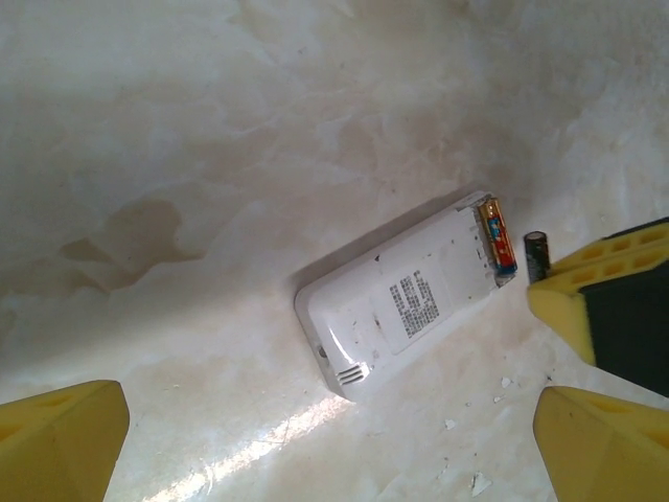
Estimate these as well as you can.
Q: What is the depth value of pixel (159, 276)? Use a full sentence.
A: From the lens, pixel (159, 276) is about 15.0 centimeters away.
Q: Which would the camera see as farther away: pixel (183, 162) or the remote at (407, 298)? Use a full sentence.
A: Between pixel (183, 162) and the remote at (407, 298), the one lying at greater depth is the remote at (407, 298).
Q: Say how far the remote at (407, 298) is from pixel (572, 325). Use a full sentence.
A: Taking depth into account, the remote at (407, 298) and pixel (572, 325) are 6.7 centimeters apart.
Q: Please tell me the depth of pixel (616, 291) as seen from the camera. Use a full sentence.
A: Pixel (616, 291) is at a depth of 14.8 centimeters.
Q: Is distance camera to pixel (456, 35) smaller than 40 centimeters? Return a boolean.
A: true
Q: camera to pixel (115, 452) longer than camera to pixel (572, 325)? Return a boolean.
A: false
